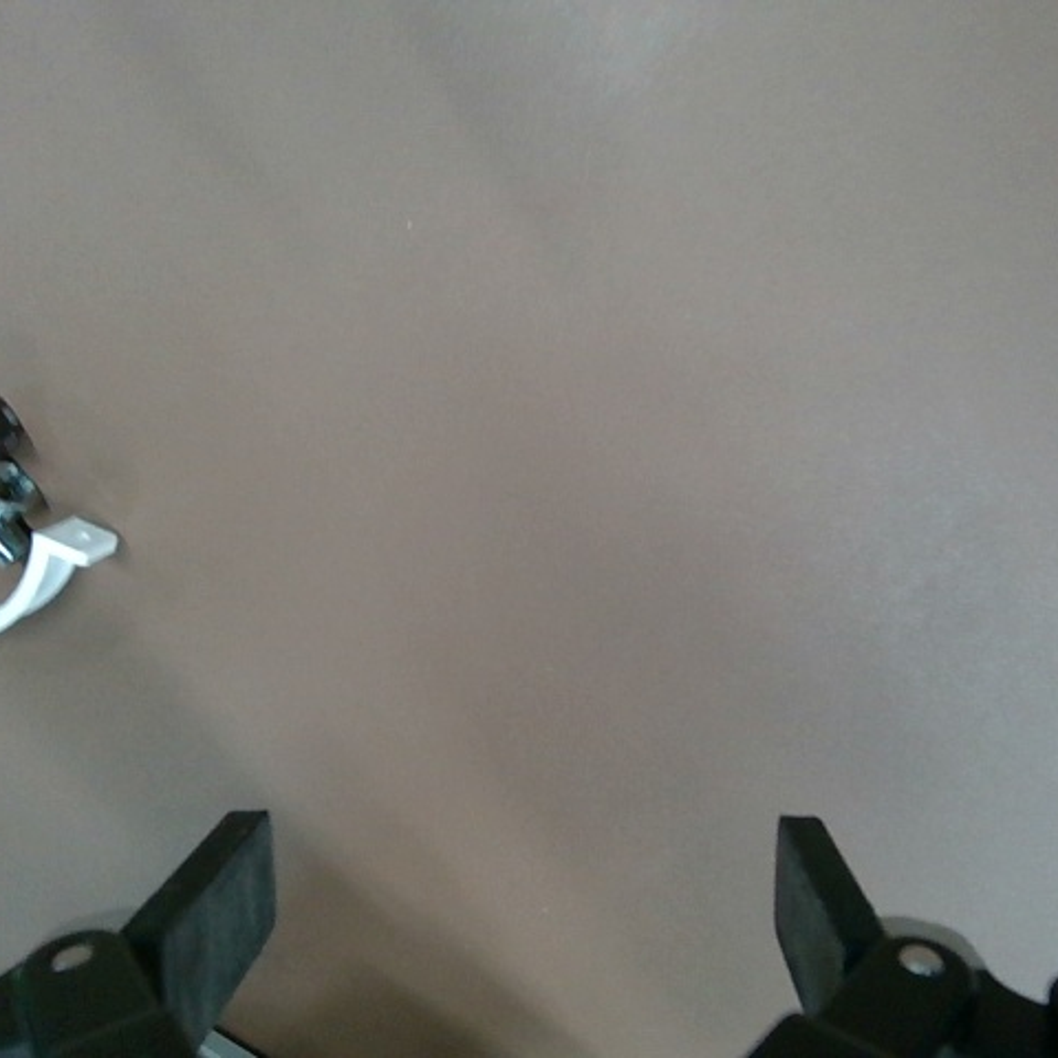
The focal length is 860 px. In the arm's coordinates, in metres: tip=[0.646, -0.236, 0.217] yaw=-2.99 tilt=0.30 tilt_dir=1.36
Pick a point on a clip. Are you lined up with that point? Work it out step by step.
Clip: pixel (14, 607)
Where the gripper would land: (607, 502)
Error right in the picture ~ -0.280 m
Error up in the picture ~ -0.051 m
Picture right, in the arm's axes = (cos(yaw), sin(yaw)) = (cos(-2.99), sin(-2.99)) = (-0.989, -0.151)
Picture up, in the arm's axes = (-sin(yaw), cos(yaw)) = (0.151, -0.989)
Move = error right * picture right + error up * picture up = -0.280 * (-0.989, -0.151) + (-0.051) * (0.151, -0.989) = (0.269, 0.093) m
New position = tip + move = (0.646, -0.236) + (0.269, 0.093) = (0.915, -0.143) m
Length of the move = sqrt(0.269**2 + 0.093**2) = 0.285 m
Lined up (within 0.02 m)? 0.285 >= 0.02, so no
